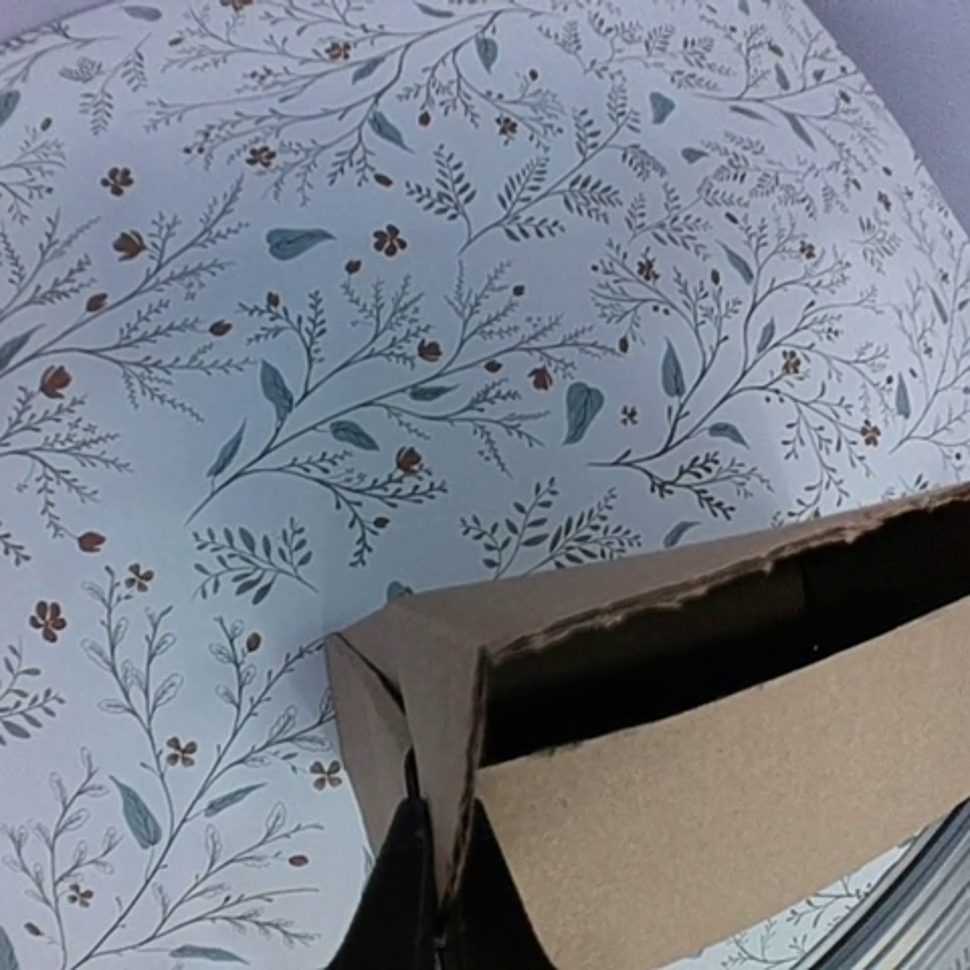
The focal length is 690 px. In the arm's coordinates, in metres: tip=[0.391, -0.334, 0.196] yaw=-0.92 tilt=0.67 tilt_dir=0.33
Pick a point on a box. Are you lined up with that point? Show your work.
Box: pixel (694, 732)
Going straight down, the gripper lands at: (333, 693)
Offset right in the image ~ 0.049 m
Offset up in the image ~ 0.009 m, ignoring height (the point only appears below the landing spot because of the viewpoint)
Image right, in the arm's axes = (cos(yaw), sin(yaw)) = (cos(-0.92), sin(-0.92)) = (0.606, -0.796)
Image up, in the arm's axes = (-sin(yaw), cos(yaw)) = (0.796, 0.606)
Move = offset right * image right + offset up * image up = 0.049 * (0.606, -0.796) + 0.009 * (0.796, 0.606) = (0.037, -0.034) m
Target = tip + move = (0.391, -0.334) + (0.037, -0.034) = (0.428, -0.368) m
Length of the move = sqrt(0.037**2 + (-0.034)**2) = 0.050 m
Lined up (within 0.02 m)? 0.050 >= 0.02, so no
